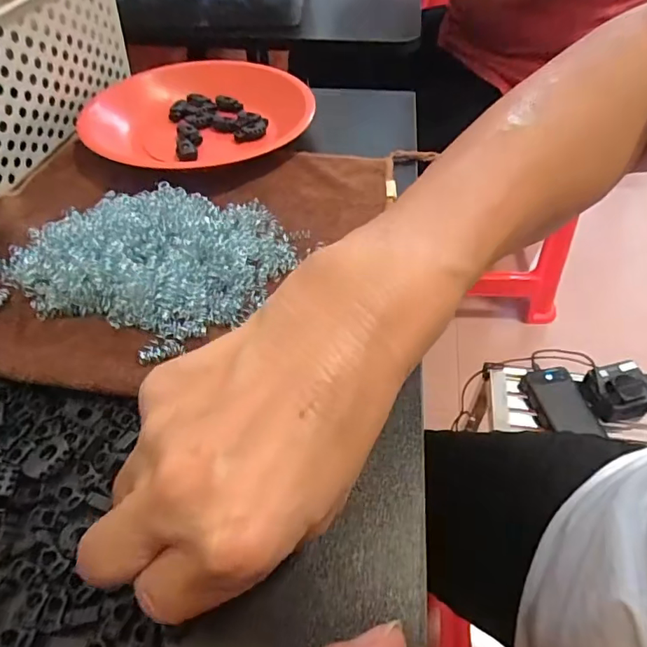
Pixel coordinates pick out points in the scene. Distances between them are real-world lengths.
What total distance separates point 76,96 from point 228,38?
0.910 ft

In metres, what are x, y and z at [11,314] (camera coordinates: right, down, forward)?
(-0.180, -0.005, 0.283)

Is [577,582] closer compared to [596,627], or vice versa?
[596,627]

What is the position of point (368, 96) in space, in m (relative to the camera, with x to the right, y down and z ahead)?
(0.046, -0.231, 0.499)

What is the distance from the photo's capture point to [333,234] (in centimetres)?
35.4

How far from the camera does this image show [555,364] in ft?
2.649

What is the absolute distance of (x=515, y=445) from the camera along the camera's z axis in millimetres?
500

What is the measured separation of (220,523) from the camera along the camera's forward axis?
141 millimetres

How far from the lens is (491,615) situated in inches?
17.09

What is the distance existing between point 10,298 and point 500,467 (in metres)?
0.450

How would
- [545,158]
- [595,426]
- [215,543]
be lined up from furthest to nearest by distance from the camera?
1. [595,426]
2. [545,158]
3. [215,543]

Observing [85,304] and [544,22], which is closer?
[85,304]

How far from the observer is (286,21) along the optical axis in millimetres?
593

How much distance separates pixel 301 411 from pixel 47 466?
154mm

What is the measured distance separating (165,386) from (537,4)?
82.4 cm

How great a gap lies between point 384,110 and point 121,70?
0.266 meters

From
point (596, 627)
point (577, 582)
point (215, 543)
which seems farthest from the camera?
point (577, 582)

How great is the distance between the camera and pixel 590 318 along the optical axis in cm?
76.5

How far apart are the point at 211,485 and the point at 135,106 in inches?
15.91

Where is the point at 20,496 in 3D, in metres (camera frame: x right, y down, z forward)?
(-0.139, 0.080, 0.225)

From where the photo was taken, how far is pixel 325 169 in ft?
1.310

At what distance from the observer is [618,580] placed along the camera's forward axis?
0.266m

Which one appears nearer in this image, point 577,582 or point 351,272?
point 351,272
